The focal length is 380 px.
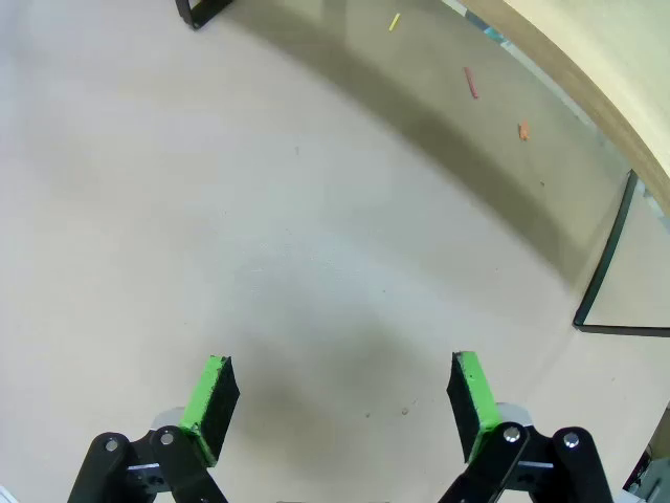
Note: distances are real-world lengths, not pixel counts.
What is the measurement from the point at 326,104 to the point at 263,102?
4.5 centimetres

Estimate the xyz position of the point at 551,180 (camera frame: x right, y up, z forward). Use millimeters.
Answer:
(181, 66, 275)

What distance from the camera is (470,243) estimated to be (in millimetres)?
260

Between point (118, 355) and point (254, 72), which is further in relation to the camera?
point (254, 72)

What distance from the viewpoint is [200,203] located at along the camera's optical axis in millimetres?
239

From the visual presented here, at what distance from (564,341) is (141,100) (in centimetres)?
38.2

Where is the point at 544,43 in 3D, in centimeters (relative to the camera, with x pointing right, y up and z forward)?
(7.5, 7.7, 10.4)

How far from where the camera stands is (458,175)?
0.26m

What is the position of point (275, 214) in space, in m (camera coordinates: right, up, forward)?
(-0.039, 0.030, 0.244)

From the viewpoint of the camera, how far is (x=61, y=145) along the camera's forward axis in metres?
0.23

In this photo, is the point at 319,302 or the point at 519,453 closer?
the point at 519,453

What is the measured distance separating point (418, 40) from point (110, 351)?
33.4 cm

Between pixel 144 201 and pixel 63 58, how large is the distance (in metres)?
0.17

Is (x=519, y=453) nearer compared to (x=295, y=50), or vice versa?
(x=519, y=453)

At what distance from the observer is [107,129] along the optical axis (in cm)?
23.3

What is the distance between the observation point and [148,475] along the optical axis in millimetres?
86

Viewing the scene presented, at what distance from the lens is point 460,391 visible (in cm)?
12.1

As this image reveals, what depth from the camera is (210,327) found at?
23.3 cm

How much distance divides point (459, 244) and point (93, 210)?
10.32 inches

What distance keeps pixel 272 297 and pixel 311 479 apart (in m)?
0.13

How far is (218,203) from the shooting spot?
0.788 ft
